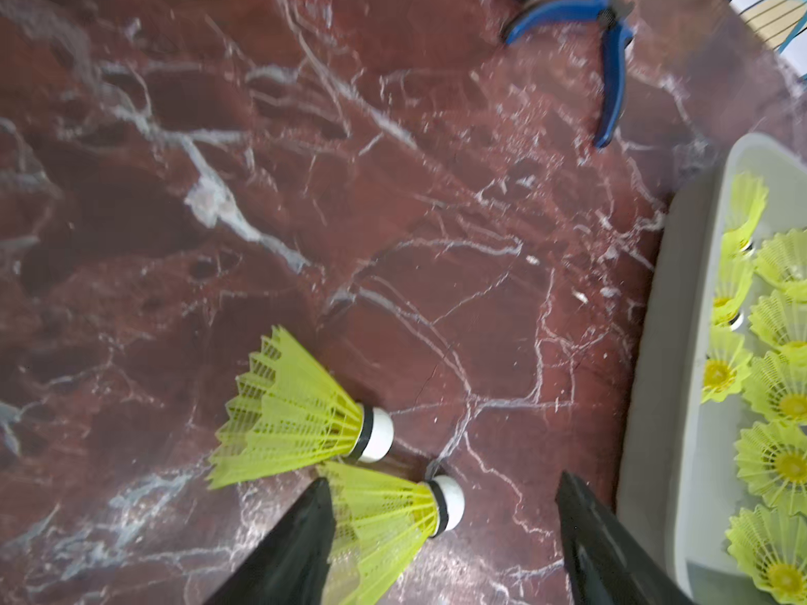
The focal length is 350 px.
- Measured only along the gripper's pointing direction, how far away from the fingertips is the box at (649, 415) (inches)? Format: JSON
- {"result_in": 4.6}
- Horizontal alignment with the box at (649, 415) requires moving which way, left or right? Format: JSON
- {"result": "right"}
